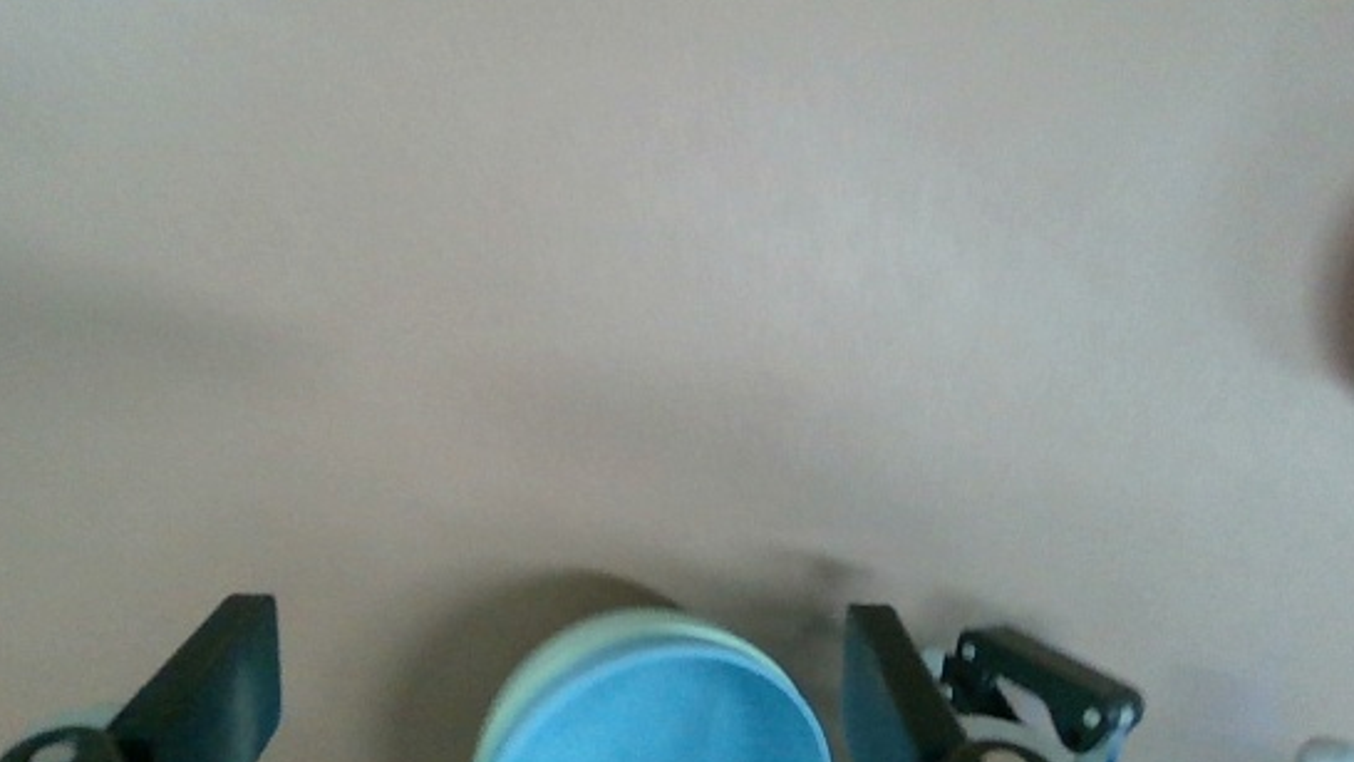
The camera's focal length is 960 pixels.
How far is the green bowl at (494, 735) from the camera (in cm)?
34.8
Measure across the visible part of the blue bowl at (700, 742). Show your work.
Actual size ≈ 12.5 cm
Edges: (479, 742), (827, 742)
Apparent size = 827 - 479 = 348 px
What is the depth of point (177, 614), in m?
0.356
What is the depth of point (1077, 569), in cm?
44.5
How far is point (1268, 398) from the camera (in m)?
0.453
